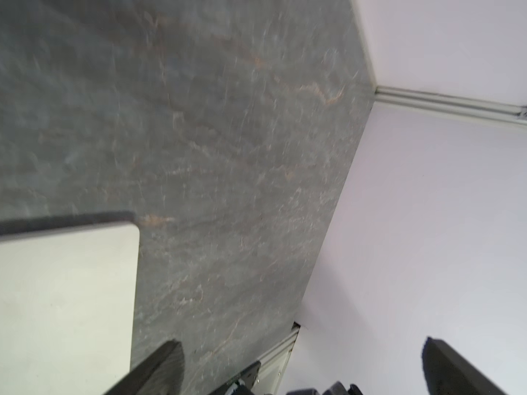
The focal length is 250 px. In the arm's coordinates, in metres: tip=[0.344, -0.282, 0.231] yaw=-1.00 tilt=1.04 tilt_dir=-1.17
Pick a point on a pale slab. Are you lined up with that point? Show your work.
Pale slab: at (39, 303)
Going straight down, the gripper lands at: (58, 200)
Error right in the image: about -0.043 m
Error up in the image: about -0.060 m
Image right, in the arm's axes = (cos(yaw), sin(yaw)) = (cos(-1.00), sin(-1.00)) = (0.540, -0.841)
Image up, in the arm's axes = (-sin(yaw), cos(yaw)) = (0.841, 0.540)
Move = error right * image right + error up * image up = -0.043 * (0.540, -0.841) + (-0.060) * (0.841, 0.540) = (-0.074, 0.004) m
Goal = tip + move = (0.344, -0.282) + (-0.074, 0.004) = (0.270, -0.278) m
Length of the move = sqrt((-0.074)^2 + 0.004^2) = 0.074 m
Lined up (within 0.02 m)? 0.074 >= 0.02, so no
